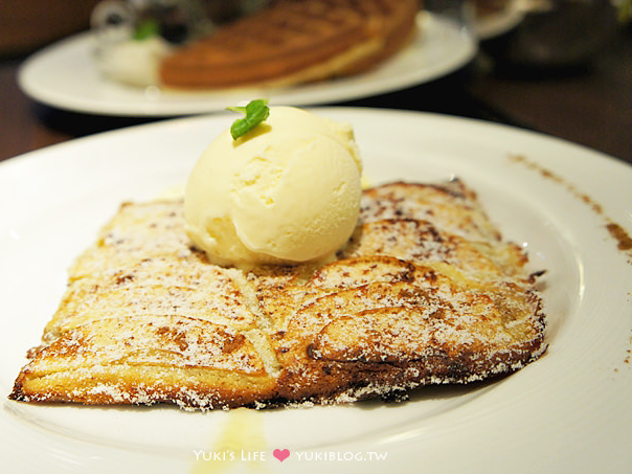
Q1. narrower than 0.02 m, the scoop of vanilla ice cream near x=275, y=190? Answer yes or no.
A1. No

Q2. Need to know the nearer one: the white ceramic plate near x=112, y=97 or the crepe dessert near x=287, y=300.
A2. crepe dessert

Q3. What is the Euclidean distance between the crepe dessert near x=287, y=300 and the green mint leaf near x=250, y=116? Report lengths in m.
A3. 0.060

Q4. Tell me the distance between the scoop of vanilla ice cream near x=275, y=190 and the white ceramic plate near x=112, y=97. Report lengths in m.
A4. 0.253

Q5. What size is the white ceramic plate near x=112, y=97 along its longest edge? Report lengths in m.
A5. 0.273

